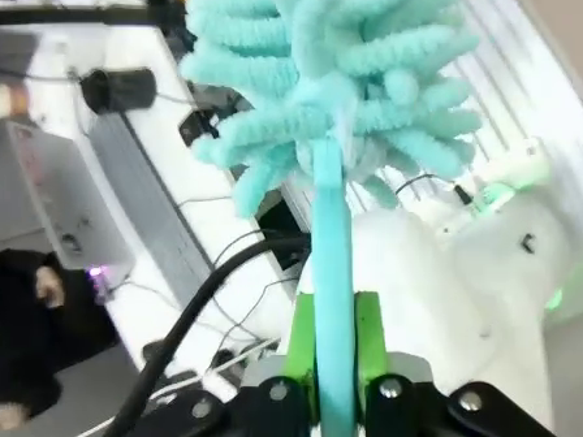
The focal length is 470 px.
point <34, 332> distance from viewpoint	140.4 cm.
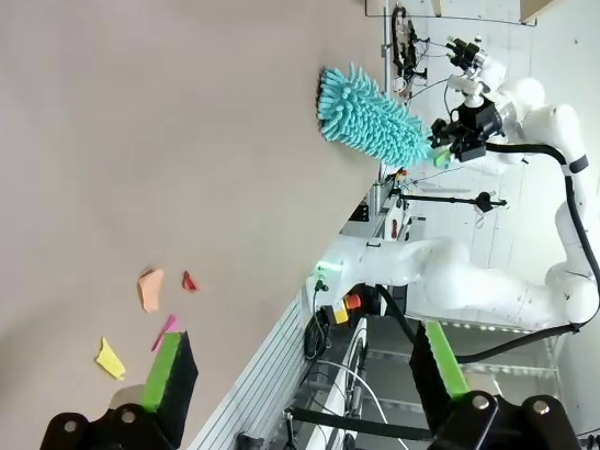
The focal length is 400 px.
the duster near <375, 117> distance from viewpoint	59.7 cm.
